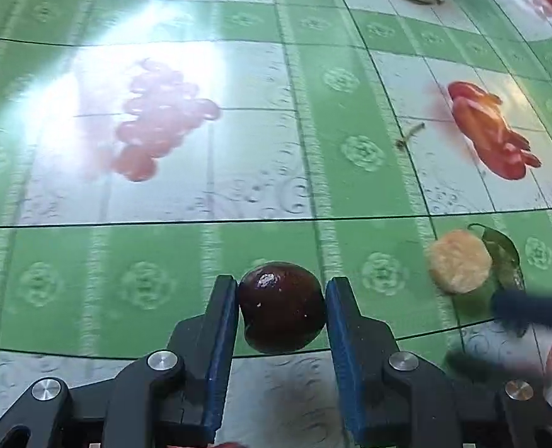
Point (55, 191) has a depth from the camera of 16.6 centimeters.
Point (344, 184) sits 18.9 centimeters from the camera.
The nearer to the camera, of point (183, 333) and point (371, 184), is point (183, 333).
Measured from the camera, point (368, 433) is 6.9 centimeters away.
Between point (11, 96) and point (282, 296), the nearer to the camera turns out to be point (282, 296).
The 3D distance between point (344, 184) and point (371, 184) comes to 1.5 centimeters.
